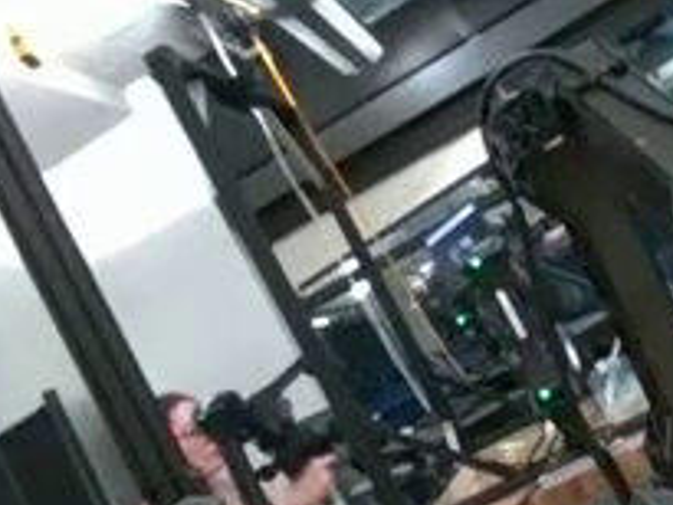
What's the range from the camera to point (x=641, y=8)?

169.5 inches

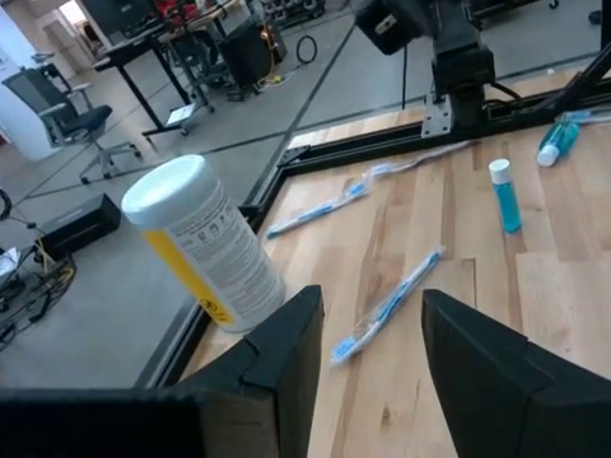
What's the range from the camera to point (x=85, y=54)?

210.4 inches

